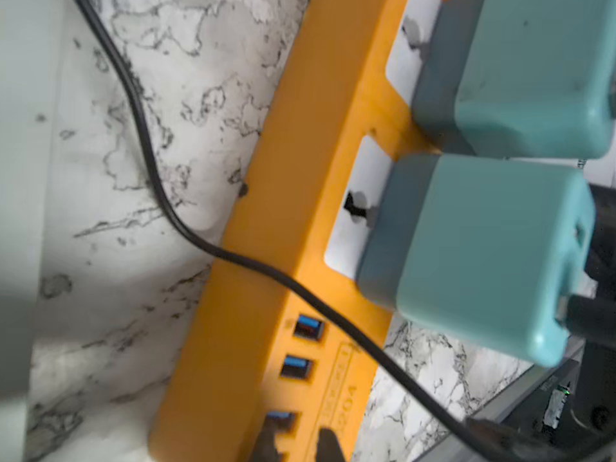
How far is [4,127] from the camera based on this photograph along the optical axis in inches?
2.66

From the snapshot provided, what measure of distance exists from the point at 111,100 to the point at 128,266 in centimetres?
3.6

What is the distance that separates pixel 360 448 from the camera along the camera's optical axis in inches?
7.68

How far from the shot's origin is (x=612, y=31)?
0.328 ft

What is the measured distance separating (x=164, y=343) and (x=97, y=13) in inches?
2.94

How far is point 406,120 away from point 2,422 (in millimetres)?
111

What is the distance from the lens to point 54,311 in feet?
0.293

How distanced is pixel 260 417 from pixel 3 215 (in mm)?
63

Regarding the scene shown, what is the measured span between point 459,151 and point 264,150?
0.185ft

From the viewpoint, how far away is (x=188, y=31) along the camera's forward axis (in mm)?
101

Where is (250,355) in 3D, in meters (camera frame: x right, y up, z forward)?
(-0.013, -0.026, 0.099)

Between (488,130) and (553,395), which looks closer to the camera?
(488,130)

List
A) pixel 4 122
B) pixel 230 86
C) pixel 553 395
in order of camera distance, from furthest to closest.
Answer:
1. pixel 553 395
2. pixel 230 86
3. pixel 4 122

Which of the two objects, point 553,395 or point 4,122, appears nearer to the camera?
point 4,122

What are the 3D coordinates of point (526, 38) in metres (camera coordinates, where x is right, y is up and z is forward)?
(0.054, 0.046, 0.109)

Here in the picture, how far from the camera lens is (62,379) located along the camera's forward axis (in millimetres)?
94

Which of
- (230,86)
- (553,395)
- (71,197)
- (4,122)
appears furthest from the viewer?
(553,395)

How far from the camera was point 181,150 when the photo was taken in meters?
0.106

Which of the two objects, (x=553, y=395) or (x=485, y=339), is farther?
(x=553, y=395)

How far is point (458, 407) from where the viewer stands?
0.898 ft

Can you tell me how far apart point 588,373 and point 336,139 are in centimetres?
12.7

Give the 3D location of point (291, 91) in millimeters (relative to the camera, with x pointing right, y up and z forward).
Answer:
(-5, 37, 119)

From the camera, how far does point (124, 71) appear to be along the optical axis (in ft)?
0.292
